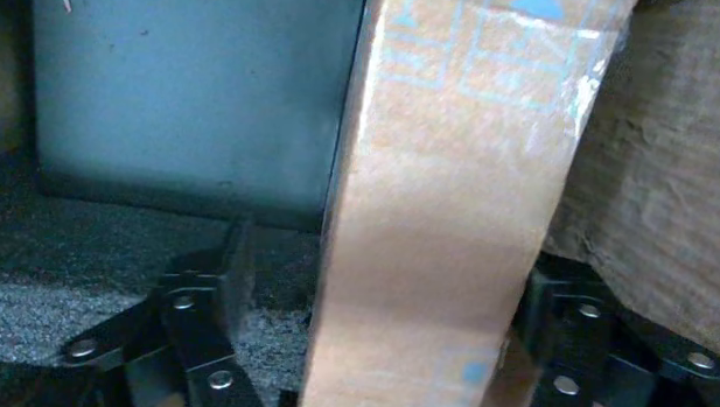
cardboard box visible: True.
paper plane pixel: No paper plane in view.
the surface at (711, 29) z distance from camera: 14.5cm.
